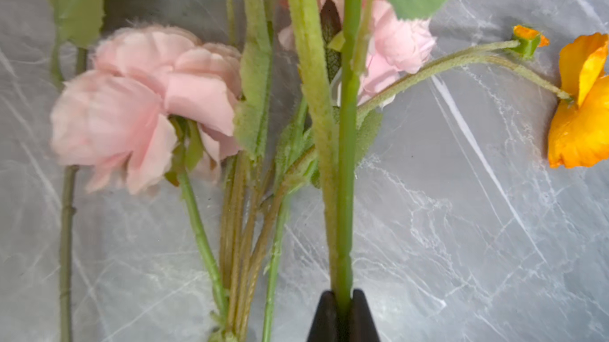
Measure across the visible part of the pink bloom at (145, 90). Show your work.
Actual size ≈ 6.1 cm
Edges: (142, 189), (148, 27)
Size in pixels = √((148 − 142)² + (189 − 27)²) = 162 px
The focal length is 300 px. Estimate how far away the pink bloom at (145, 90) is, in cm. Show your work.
Depth = focal length × actual size / size in pixels = 300 × 6.1 / 162 = 11.3 cm
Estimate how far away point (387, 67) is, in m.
0.136
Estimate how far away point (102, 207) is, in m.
0.153
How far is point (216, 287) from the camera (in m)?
0.151
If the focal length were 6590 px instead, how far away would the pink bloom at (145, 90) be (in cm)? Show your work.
Depth = focal length × actual size / size in pixels = 6590 × 6.1 / 162 = 248.1 cm
